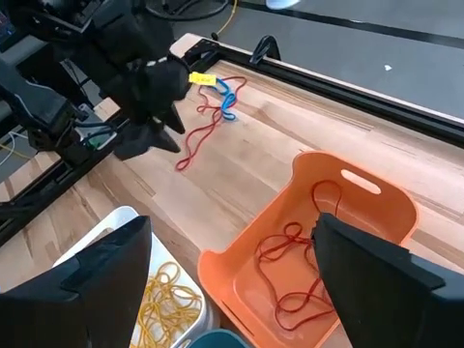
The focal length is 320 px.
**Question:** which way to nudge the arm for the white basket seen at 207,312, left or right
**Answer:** left

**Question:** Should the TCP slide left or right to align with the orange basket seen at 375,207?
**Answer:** right

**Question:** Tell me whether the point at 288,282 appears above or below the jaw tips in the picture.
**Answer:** below

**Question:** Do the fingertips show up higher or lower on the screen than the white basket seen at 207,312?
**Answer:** higher

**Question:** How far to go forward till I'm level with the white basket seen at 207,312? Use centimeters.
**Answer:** 15.3 cm

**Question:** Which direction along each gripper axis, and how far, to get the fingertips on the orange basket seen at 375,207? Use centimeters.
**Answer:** right: 17.9 cm, down: 10.3 cm, forward: 22.2 cm

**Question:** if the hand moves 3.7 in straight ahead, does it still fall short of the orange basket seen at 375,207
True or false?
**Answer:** true

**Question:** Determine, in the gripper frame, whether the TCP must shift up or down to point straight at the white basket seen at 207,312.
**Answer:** down

